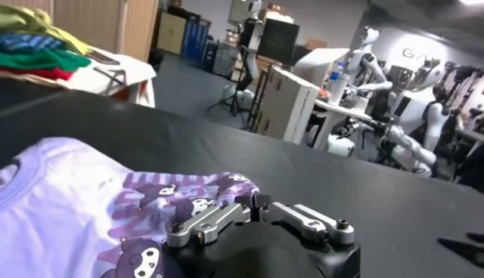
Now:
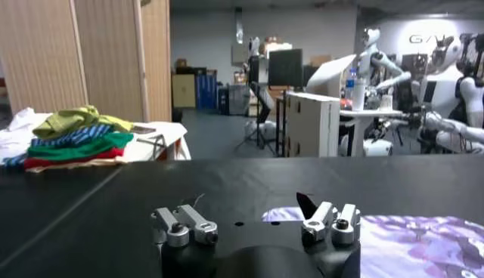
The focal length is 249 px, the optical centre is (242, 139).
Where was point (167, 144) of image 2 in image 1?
[128, 83]
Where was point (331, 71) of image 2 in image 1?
[322, 58]
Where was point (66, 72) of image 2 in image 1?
out of view
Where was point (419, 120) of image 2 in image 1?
[384, 130]
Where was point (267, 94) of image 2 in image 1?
[253, 63]
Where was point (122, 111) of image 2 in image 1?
[92, 33]
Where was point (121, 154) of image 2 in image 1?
[66, 78]
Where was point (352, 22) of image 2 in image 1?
[358, 16]
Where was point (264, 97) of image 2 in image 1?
[250, 64]
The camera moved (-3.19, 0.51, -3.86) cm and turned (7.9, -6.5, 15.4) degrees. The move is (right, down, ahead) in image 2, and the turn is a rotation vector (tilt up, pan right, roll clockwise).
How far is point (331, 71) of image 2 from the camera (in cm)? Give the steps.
Same point in image 1: (322, 58)
Lens distortion: small
Corrected for the turn = (322, 58) rotated by (-7.9, 6.5, -15.4) degrees = (330, 70)
Disparity in x = 330 - 331 = -1 px, too small to triangulate
Estimated depth: about 254.1 cm
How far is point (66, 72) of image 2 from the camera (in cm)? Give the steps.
Same point in image 1: out of view, so can't triangulate
Estimated depth: about 191.1 cm
